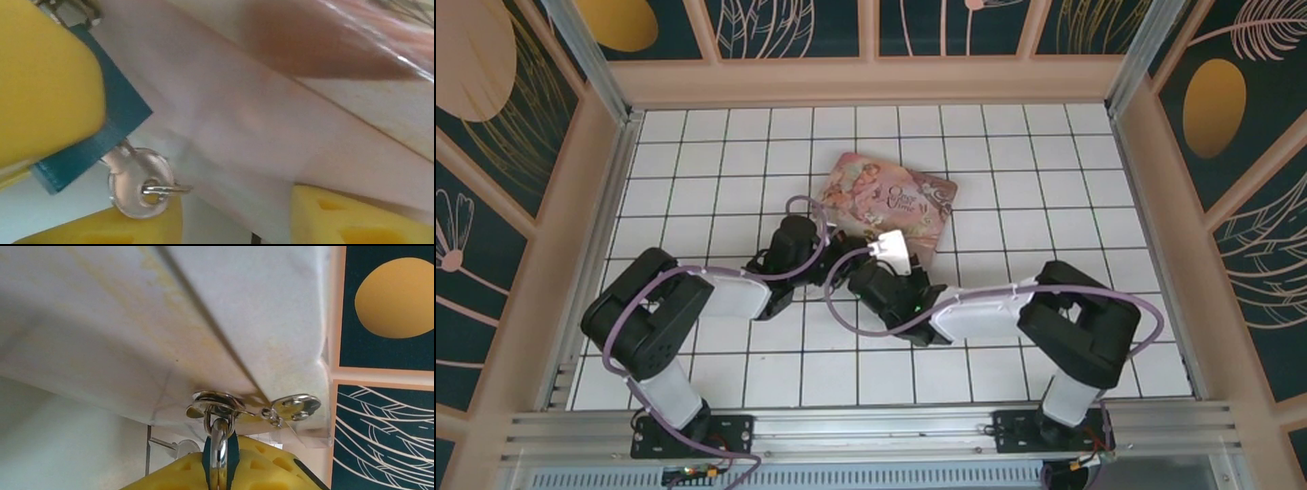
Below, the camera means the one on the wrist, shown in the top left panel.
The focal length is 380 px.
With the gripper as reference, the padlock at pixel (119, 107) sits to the left.
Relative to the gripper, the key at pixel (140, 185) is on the left.
